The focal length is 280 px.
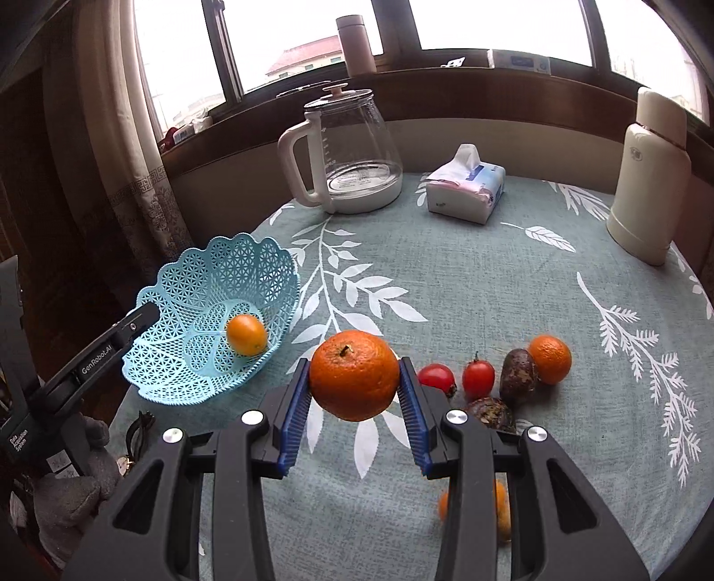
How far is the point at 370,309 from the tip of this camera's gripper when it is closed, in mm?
145

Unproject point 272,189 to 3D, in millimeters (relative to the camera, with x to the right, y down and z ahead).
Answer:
(-233, -299, 719)

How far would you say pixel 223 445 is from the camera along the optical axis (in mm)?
63

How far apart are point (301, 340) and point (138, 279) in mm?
1351

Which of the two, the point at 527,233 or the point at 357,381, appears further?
the point at 527,233

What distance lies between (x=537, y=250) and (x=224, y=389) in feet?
1.163

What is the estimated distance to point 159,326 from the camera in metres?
0.268

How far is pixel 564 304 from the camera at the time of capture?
0.218 m

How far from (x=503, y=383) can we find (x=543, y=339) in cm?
4.8

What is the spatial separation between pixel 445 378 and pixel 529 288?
14.8 cm

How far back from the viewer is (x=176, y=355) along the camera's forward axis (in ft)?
0.848

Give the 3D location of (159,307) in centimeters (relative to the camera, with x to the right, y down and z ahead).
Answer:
(-24.0, 1.5, 27.6)

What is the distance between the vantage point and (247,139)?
24.72 inches

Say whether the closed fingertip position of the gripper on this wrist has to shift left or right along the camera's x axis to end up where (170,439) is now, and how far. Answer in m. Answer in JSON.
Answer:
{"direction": "left", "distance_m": 0.057}

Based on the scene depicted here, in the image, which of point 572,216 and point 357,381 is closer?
point 357,381

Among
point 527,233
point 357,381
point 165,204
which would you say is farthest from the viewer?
point 165,204

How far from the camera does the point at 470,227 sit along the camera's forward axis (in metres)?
0.339

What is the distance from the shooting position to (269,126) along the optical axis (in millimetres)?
586

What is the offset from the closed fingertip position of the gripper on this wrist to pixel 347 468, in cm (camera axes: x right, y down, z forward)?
(-0.6, 8.6, 3.8)

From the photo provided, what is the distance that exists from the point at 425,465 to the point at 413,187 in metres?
0.467

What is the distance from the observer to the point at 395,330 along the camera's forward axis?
0.814ft

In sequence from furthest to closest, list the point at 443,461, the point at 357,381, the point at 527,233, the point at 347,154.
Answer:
the point at 347,154
the point at 527,233
the point at 357,381
the point at 443,461

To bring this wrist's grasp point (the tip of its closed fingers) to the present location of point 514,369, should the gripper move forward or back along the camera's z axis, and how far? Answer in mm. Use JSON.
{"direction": "forward", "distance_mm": 28}

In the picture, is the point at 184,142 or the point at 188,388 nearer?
the point at 188,388

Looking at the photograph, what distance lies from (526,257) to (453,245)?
0.092 m

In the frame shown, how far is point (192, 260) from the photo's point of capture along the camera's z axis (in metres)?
0.307

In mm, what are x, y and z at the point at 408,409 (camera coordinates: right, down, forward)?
(20, 42, 94)
